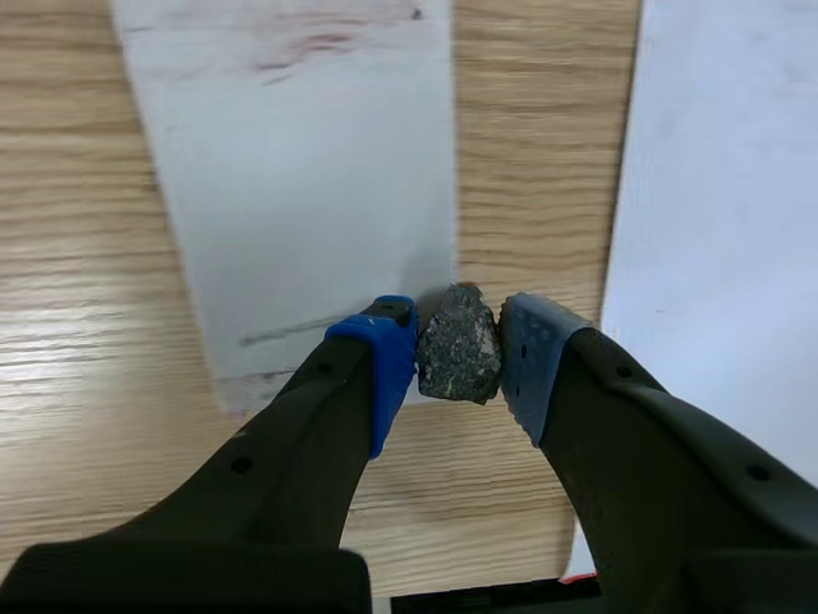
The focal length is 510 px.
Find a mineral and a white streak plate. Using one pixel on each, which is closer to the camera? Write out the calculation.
Mineral: pixel (459, 343), depth ~ 12.7 cm
White streak plate: pixel (295, 179), depth ~ 10.3 cm
Compare the depths: 10.3 < 12.7
Answer: white streak plate
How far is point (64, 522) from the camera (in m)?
0.151
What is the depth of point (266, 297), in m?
0.113
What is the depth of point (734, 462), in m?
0.071
